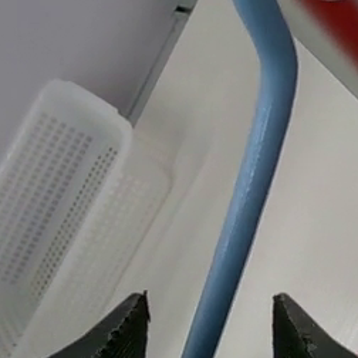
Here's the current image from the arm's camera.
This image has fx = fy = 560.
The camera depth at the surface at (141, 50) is 861 mm.
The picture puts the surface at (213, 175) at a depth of 632 mm.
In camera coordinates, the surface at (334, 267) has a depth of 484 mm.
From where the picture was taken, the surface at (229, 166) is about 620 mm away.
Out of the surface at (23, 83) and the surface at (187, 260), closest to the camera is the surface at (187, 260).
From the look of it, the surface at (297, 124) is 572 mm from the camera.
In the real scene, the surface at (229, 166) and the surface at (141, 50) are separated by 320 mm, point to point.
